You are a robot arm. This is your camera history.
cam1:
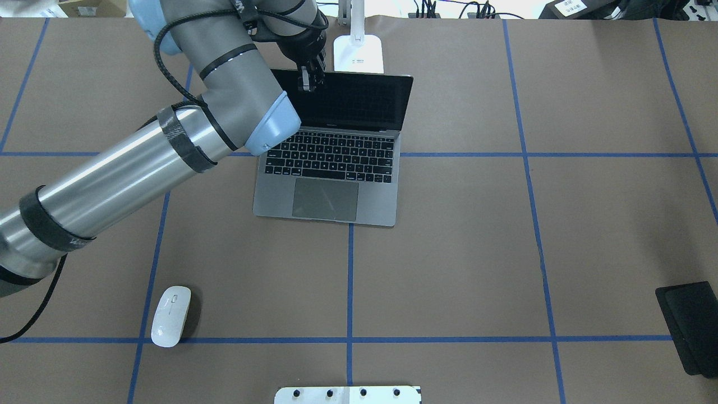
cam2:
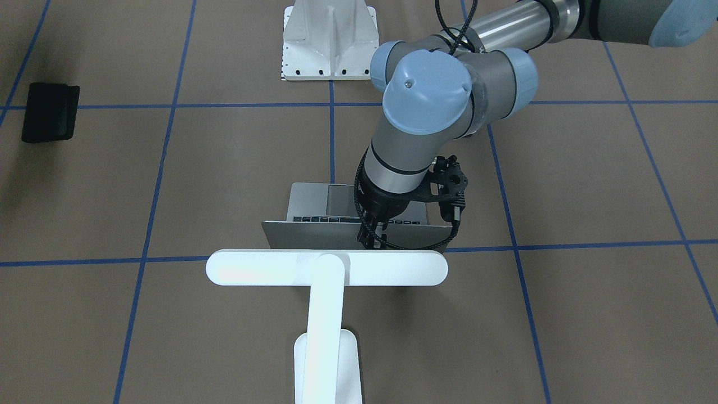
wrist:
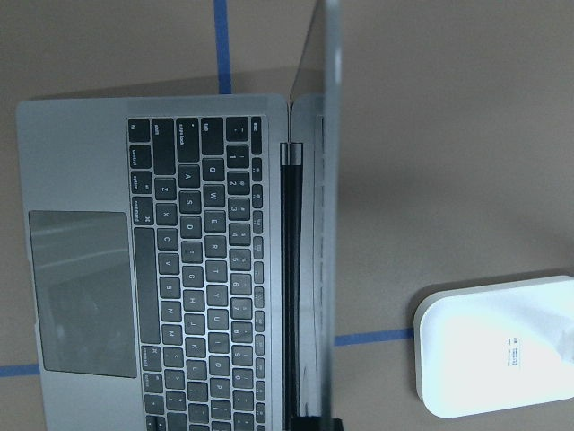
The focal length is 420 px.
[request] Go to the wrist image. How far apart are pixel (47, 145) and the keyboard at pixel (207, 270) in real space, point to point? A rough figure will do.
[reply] approximately 159 mm
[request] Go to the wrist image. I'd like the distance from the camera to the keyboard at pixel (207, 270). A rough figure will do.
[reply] approximately 325 mm
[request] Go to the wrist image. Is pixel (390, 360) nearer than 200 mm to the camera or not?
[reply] nope
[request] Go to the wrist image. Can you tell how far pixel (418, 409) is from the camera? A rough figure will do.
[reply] approximately 394 mm
